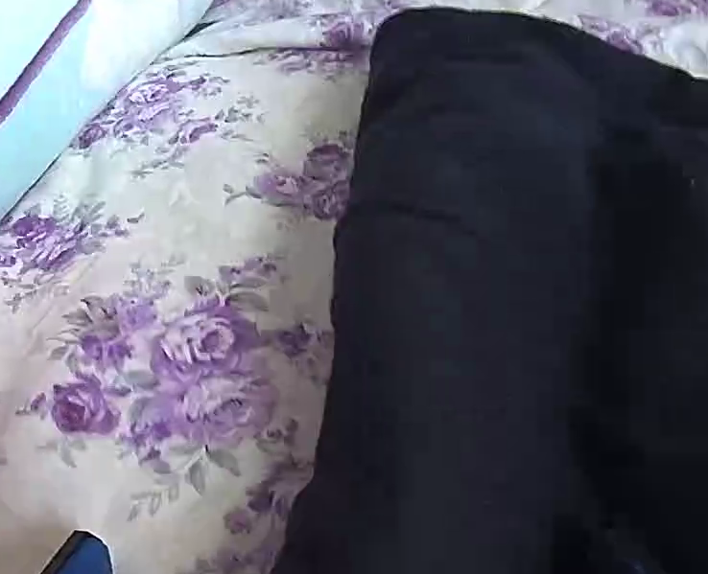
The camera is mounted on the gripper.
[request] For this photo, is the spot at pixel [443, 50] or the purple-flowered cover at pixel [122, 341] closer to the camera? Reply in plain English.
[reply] The purple-flowered cover at pixel [122, 341], it seems.
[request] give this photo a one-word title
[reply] fabrics
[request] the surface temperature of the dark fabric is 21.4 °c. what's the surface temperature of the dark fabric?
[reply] it's 21.4 °c.
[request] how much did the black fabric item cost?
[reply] can't tell from a photo
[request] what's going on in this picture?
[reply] a piece of black fabric, maybe clothing, is lying on a pale cover printed with purple flowers.
